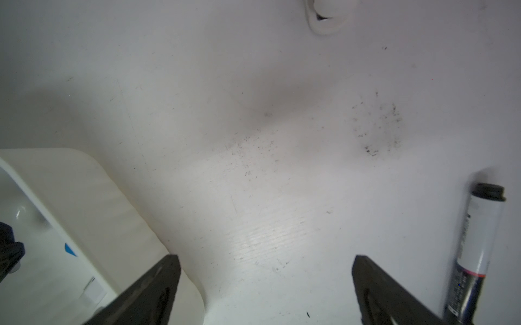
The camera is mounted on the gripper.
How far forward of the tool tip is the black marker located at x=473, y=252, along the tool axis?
3.5 centimeters
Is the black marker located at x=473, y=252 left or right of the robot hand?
right
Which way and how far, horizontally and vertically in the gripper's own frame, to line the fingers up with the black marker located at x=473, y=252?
16.3 centimeters right, 3.3 centimeters down
